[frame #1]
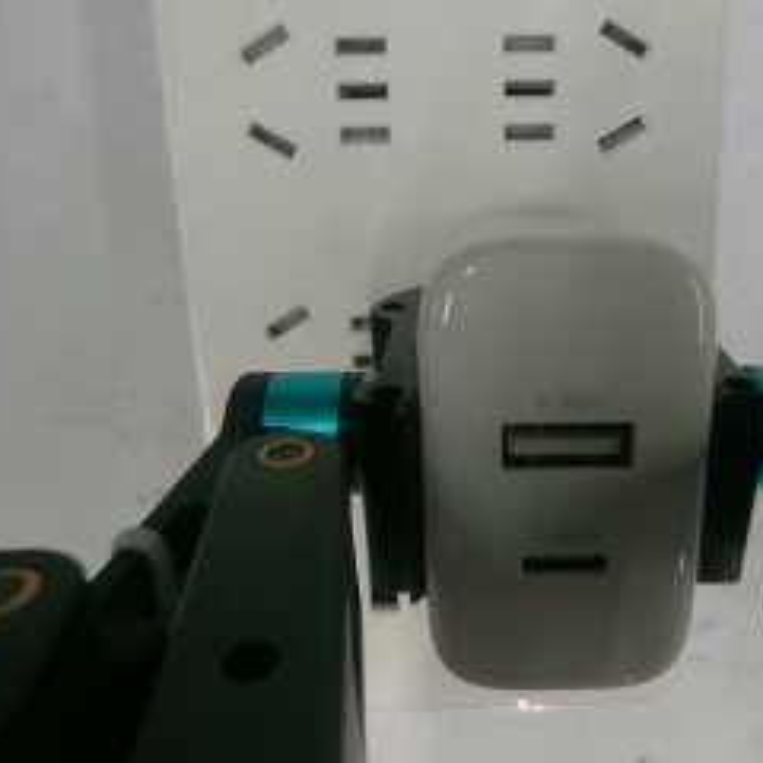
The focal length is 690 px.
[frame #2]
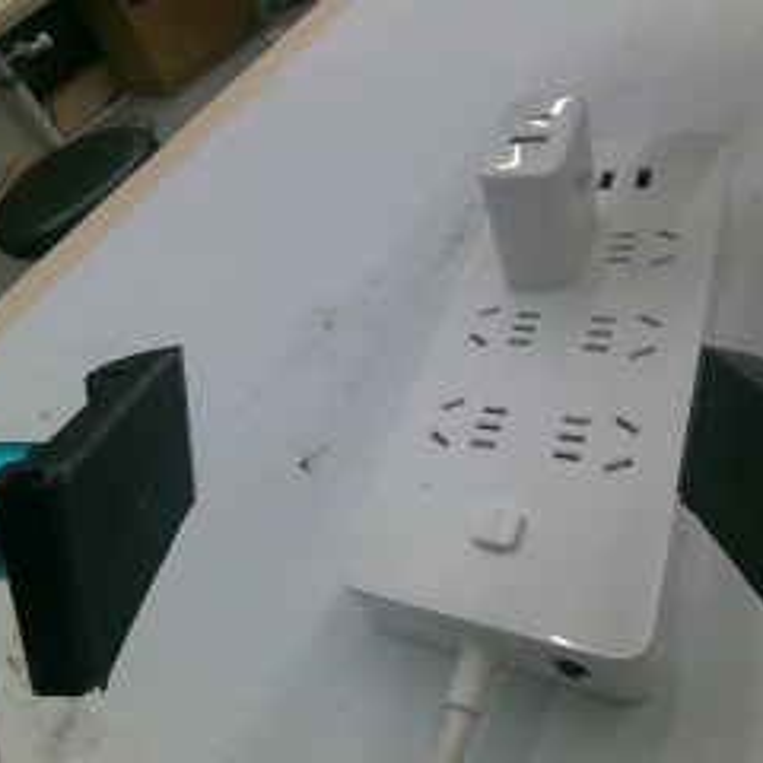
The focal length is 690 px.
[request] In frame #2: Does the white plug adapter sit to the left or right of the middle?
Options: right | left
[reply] right
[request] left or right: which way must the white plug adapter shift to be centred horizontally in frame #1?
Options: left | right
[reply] left
